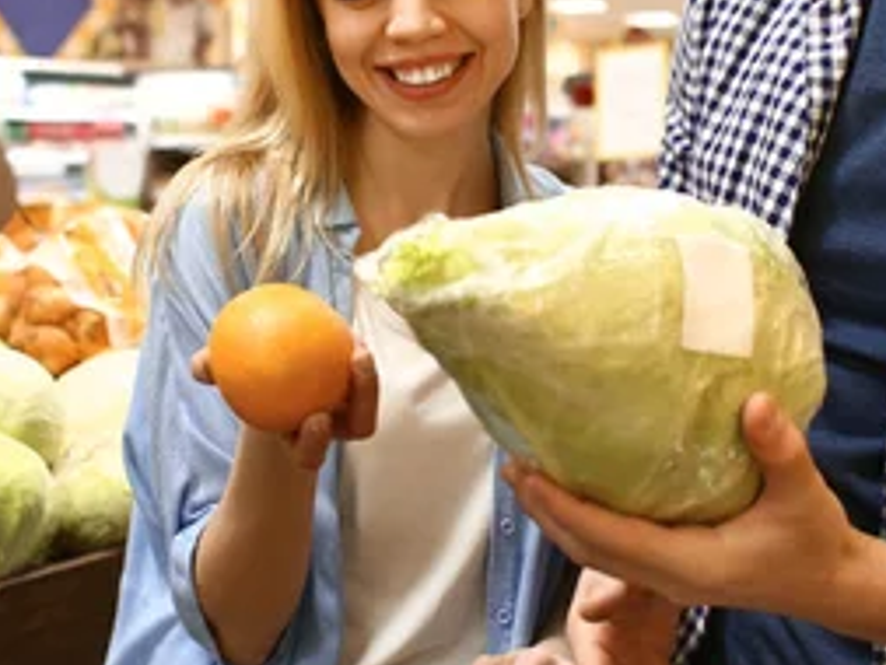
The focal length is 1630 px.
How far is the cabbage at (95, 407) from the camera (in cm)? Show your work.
Edges: (136, 349), (57, 466)
Real span: about 25.8 cm
Span in pixels = sqrt((136 - 57)^2 + (466 - 349)^2) = 141 px
Distance = focal length * real span / span in pixels = 1630 * 25.8 / 141 = 298.3 cm
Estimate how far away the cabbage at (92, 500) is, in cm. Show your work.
Edges: (99, 448), (98, 551)
Real span: about 17.2 cm
Span in pixels = sqrt((99 - 98)^2 + (551 - 448)^2) = 103 px
Distance = focal length * real span / span in pixels = 1630 * 17.2 / 103 = 272.2 cm
